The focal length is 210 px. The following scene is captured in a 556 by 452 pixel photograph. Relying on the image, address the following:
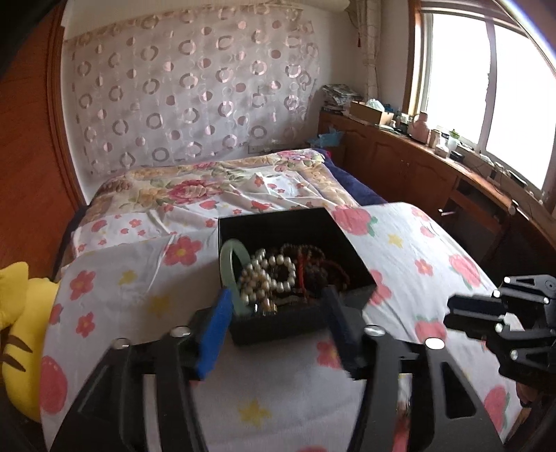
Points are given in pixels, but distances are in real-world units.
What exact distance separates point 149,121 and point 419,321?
2040 millimetres

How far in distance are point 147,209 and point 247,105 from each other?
4.568 ft

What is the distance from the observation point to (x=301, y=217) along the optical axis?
254mm

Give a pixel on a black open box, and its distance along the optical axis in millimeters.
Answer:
(358, 293), 161 millimeters

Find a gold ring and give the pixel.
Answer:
[266,306]

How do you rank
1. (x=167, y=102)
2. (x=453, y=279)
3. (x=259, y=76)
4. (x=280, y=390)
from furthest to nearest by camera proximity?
(x=259, y=76) > (x=167, y=102) > (x=453, y=279) > (x=280, y=390)

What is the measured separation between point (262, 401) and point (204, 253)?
0.627ft

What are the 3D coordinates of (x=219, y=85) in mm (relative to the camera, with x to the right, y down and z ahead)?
(-494, -1288, 1439)

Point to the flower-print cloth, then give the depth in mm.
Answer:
[121, 292], 205 mm

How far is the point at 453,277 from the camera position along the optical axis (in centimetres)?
24.5

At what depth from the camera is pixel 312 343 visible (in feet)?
0.600

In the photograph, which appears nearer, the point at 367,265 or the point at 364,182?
the point at 367,265

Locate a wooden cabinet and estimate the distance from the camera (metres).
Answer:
(434, 177), 1.034 metres

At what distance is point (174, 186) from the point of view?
37.86 inches

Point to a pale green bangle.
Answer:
(228, 256)

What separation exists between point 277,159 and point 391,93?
4.551 ft

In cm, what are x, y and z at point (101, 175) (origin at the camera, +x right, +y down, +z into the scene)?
(-164.4, -57.3, 143.3)

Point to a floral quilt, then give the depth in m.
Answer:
(215, 180), 1.032 m

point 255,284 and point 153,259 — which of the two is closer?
point 255,284

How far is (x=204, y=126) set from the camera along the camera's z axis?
5.354 feet

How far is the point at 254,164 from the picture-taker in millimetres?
1183

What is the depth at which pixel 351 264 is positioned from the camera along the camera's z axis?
0.204 metres

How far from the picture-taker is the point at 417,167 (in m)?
1.138
